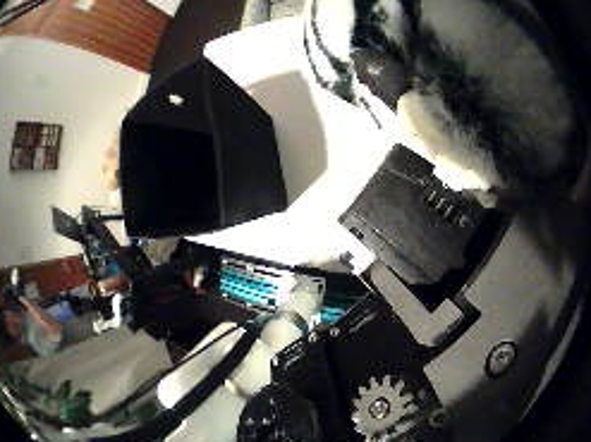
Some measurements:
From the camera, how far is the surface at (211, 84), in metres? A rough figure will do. It's about 0.19 m away.
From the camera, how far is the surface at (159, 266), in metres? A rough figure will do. It's about 0.79 m away.
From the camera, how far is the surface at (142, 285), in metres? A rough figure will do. It's about 0.69 m away.
